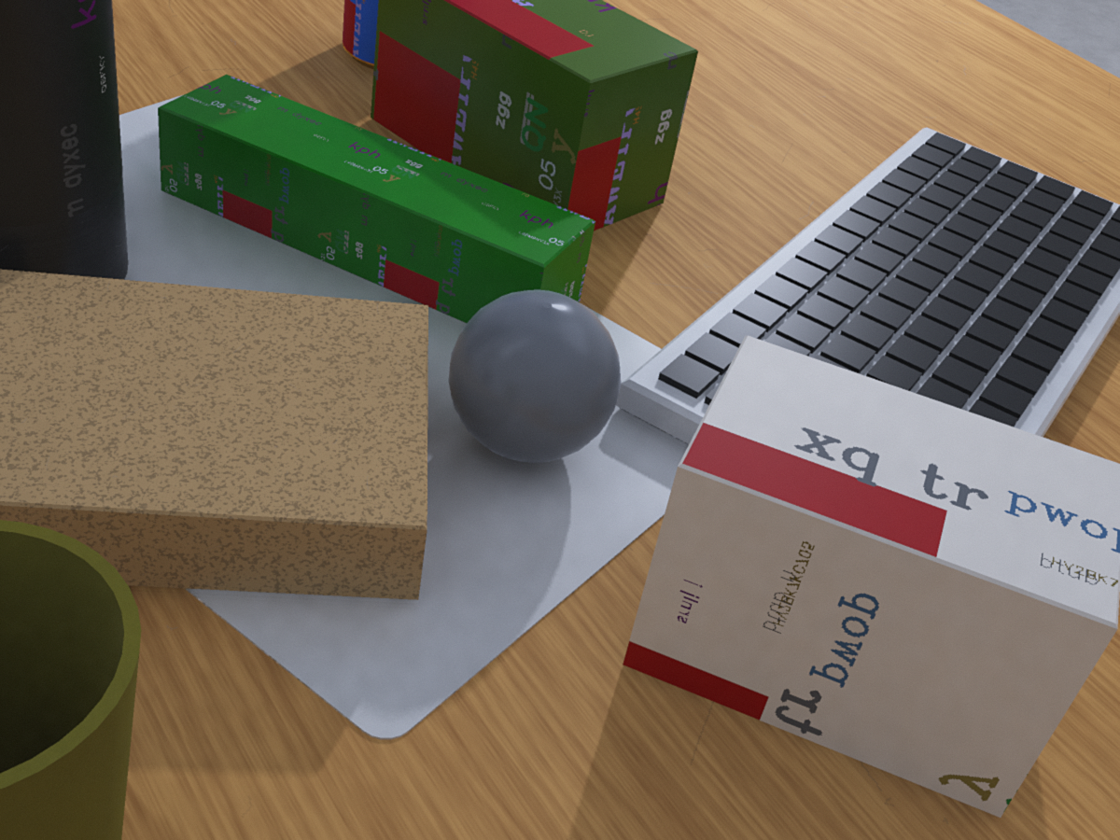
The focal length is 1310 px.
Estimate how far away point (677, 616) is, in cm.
36.0
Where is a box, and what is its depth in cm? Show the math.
Pixel: (882, 574)
Edges: (673, 484), (1100, 657)
Apparent size = √((1100 − 673)² + (657 − 484)²) = 461 px
Physical size ≈ 11.1 cm
Distance from the camera = focal length × physical size / apparent size = 1310 × 11.1 / 461 = 31.5 cm
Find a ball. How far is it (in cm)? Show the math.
Pixel: (535, 376)
Edges: (534, 290), (534, 462)
Apparent size = 462 − 290 = 172 px
Physical size ≈ 5.5 cm
Distance from the camera = focal length × physical size / apparent size = 1310 × 5.5 / 172 = 41.9 cm
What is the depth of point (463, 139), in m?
0.57
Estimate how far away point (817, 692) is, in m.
0.36
